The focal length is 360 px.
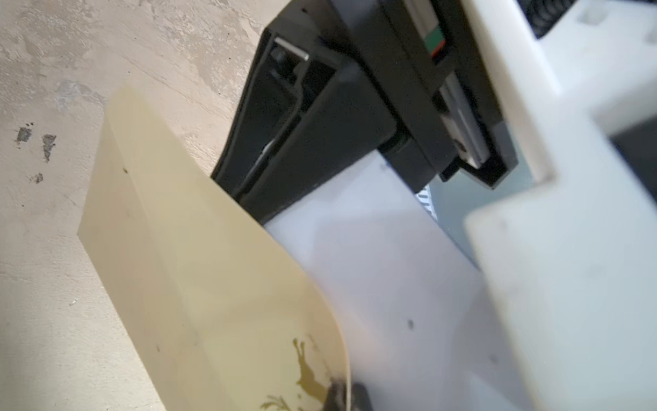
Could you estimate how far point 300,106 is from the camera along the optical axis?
10.1 centimetres

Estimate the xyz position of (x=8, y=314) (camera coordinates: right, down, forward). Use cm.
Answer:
(-21.2, 6.8, 25.6)

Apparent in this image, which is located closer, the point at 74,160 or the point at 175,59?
the point at 74,160

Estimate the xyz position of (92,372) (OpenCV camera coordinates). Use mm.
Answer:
(-163, 108, 264)

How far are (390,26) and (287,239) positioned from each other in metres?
0.06

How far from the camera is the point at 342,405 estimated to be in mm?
83

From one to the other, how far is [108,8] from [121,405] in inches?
13.35

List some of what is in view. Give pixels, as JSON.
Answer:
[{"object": "letter paper", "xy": [381, 273]}]

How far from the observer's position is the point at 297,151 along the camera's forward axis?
10.1cm

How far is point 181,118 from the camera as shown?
1.184 ft

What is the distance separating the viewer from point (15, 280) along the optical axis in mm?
264

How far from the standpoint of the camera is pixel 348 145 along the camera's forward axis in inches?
3.97

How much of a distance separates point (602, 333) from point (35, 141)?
37.4 centimetres

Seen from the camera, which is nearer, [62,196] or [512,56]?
[512,56]

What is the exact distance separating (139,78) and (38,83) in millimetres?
77

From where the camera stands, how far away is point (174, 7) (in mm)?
404

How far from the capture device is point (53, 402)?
25.0 centimetres

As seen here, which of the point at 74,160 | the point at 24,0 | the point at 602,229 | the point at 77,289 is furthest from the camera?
the point at 24,0
